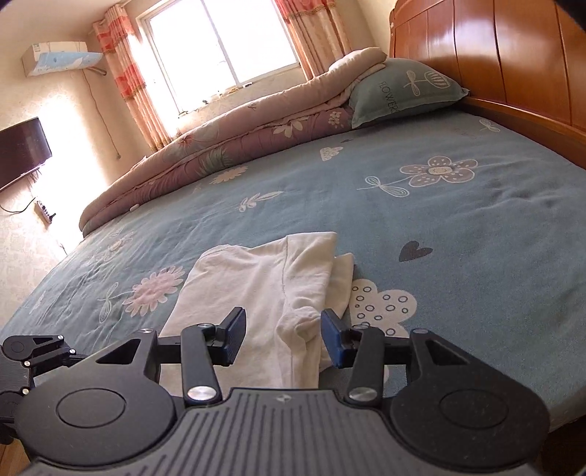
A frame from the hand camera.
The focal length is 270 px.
farthest of the green pillow seen at [403, 91] and the rolled quilt seen at [238, 143]: rolled quilt
pixel [275, 85] distance from the green pillow seen at [403, 91] (mm): 1926
distance from camera to pixel [306, 50] (mm): 1939
depth at pixel [332, 229] (mm): 409
